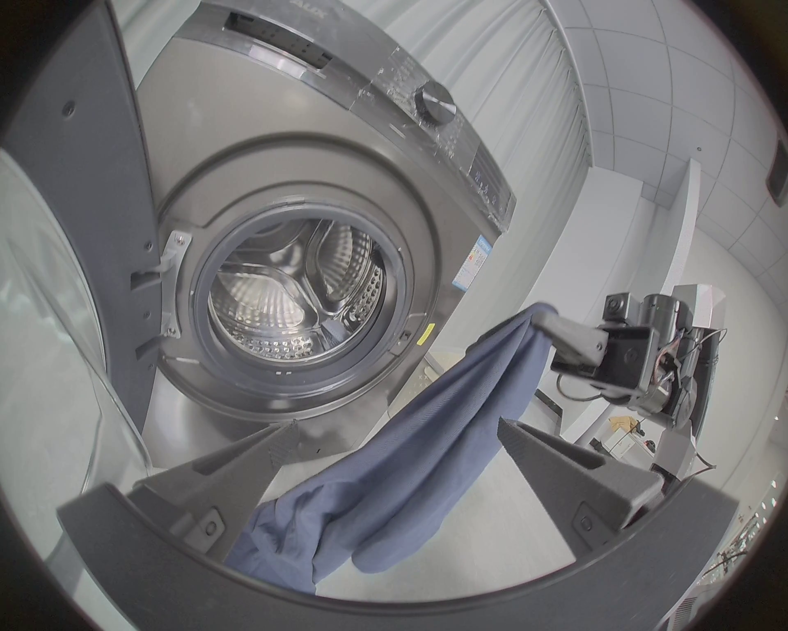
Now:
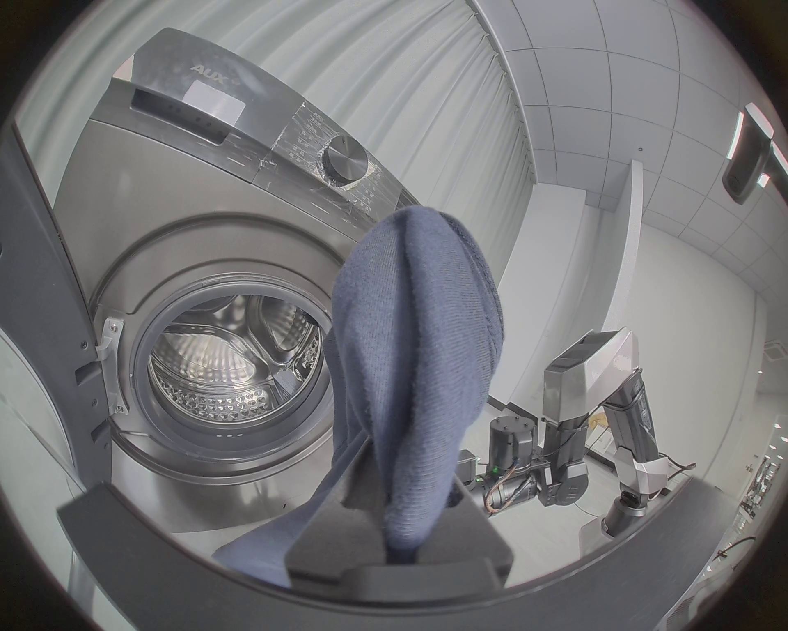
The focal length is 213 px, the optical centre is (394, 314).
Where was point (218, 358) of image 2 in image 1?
[268, 304]
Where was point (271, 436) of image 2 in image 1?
[321, 376]
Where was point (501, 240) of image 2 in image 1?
[551, 219]
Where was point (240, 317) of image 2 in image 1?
[297, 260]
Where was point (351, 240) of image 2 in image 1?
[435, 180]
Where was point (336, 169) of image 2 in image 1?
[429, 109]
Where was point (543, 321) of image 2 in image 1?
[583, 311]
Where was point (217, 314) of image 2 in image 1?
[273, 257]
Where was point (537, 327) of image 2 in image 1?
[576, 316]
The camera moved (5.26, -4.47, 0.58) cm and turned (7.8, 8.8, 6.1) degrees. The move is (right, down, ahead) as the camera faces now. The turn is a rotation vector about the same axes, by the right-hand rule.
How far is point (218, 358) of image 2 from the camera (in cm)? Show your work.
Same point in image 1: (268, 304)
Lens distortion: too large to triangulate
Depth ≈ 45.7 cm
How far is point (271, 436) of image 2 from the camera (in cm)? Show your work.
Same point in image 1: (321, 376)
Lens distortion: too large to triangulate
Depth ≈ 34.0 cm
